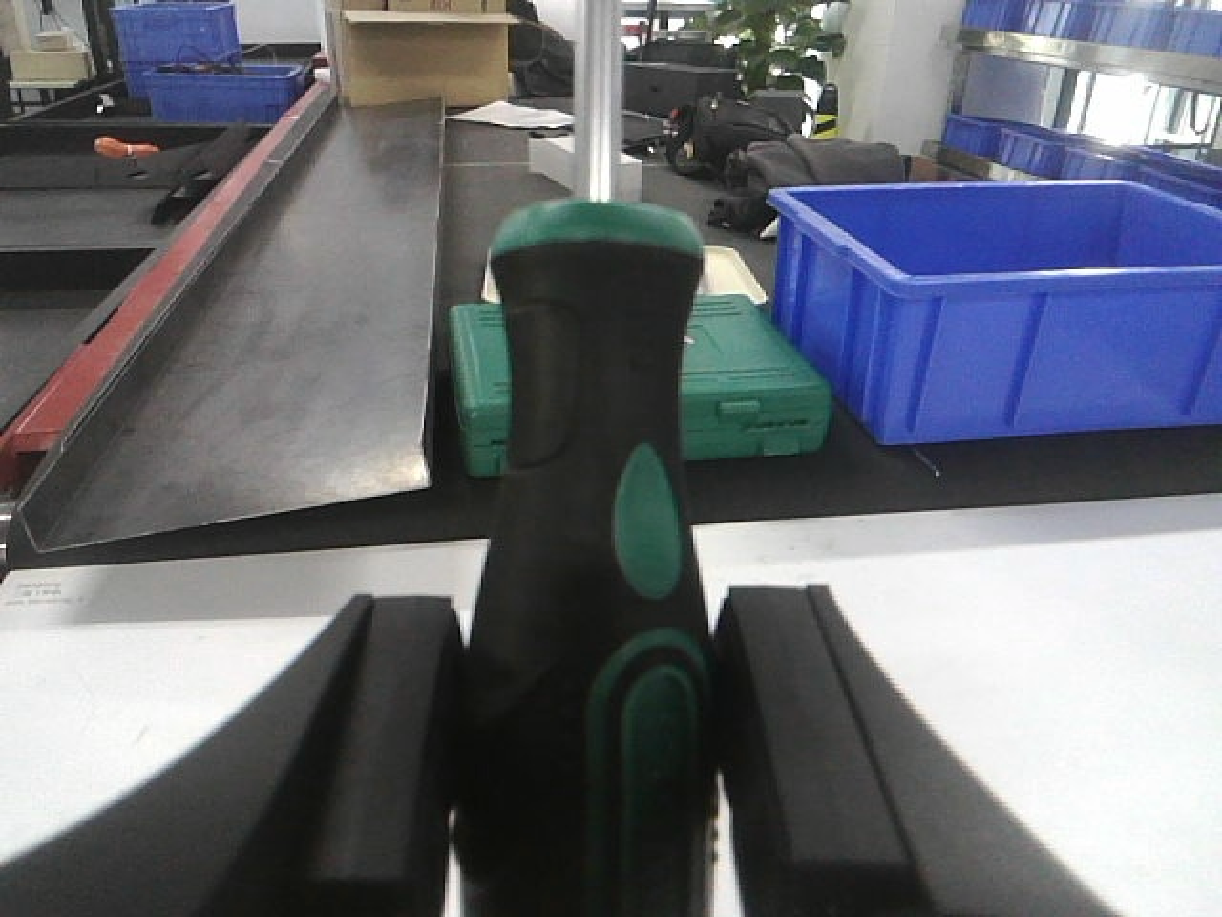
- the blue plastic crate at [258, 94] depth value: 279.7 cm
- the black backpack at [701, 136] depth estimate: 198.2 cm
